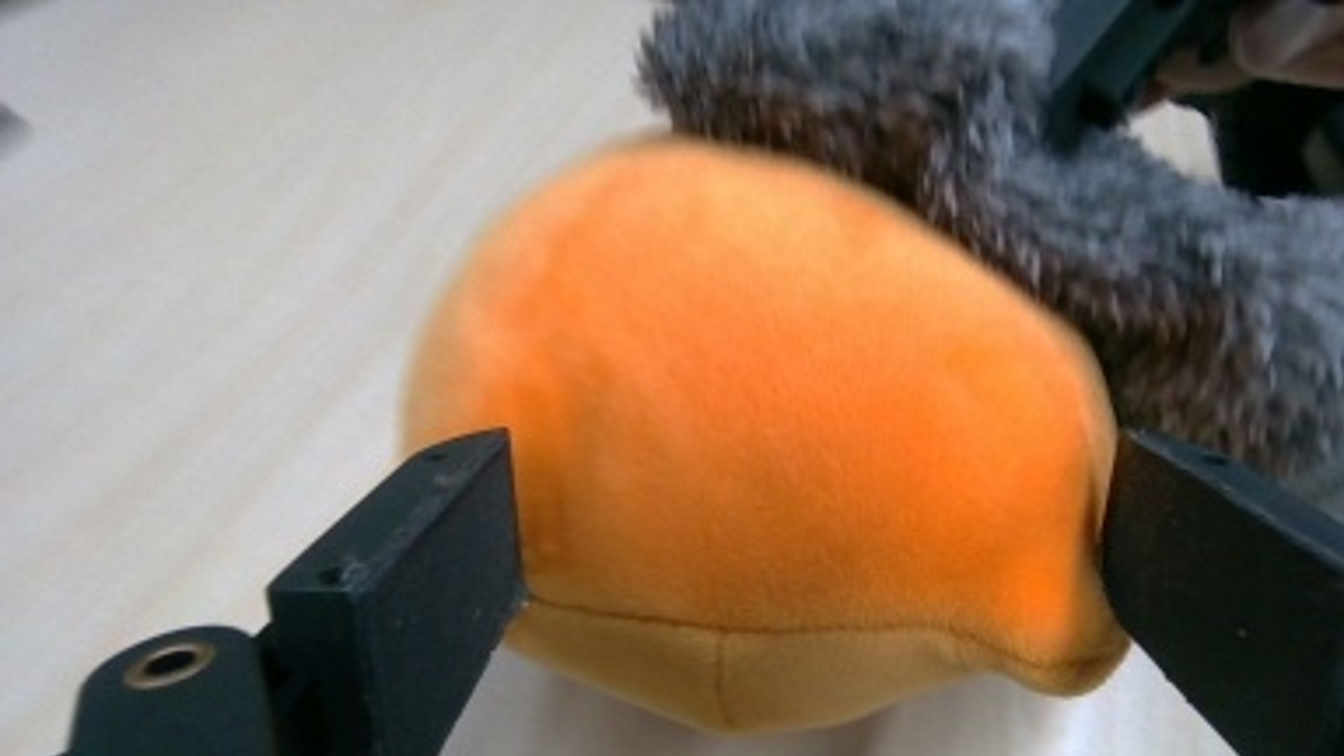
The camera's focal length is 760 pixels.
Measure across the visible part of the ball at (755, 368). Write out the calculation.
Physical size ≈ 8.6 cm
Opposite edges: (745, 153), (773, 730)
Size in pixels = √((773 - 745)² + (730 - 153)²) = 578 px
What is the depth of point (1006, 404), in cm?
10.1
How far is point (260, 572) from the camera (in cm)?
19.2
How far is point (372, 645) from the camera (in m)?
0.06
